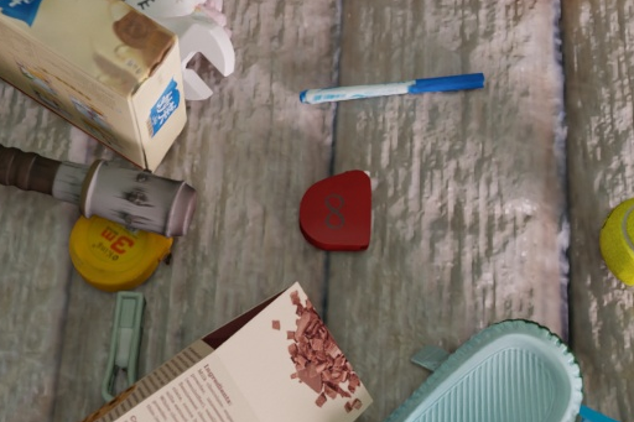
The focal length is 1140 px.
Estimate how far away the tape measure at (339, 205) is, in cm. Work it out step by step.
Edge pixels: (349, 170), (349, 252)
True size across the view ≈ 5.9 cm
Size in the image = 252 − 170 = 82 px
Distance from the camera = focal length × true size ÷ size in the image = 1140 × 5.9 ÷ 82 = 82.0 cm
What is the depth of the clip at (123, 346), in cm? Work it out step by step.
Edge pixels: (126, 290), (109, 400)
True size across the view ≈ 7.4 cm
Size in the image = √((126 − 109)² + (400 − 290)²) = 111 px
Distance from the camera = focal length × true size ÷ size in the image = 1140 × 7.4 ÷ 111 = 76.0 cm
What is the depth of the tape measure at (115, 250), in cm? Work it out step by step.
Edge pixels: (71, 228), (169, 256)
True size across the view ≈ 7.0 cm
Size in the image = √((169 − 71)² + (256 − 228)²) = 102 px
Distance from the camera = focal length × true size ÷ size in the image = 1140 × 7.0 ÷ 102 = 78.2 cm
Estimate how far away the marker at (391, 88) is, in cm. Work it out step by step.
Edge pixels: (299, 98), (485, 80)
True size across the view ≈ 14.1 cm
Size in the image = √((485 − 299)² + (98 − 80)²) = 187 px
Distance from the camera = focal length × true size ÷ size in the image = 1140 × 14.1 ÷ 187 = 86.0 cm
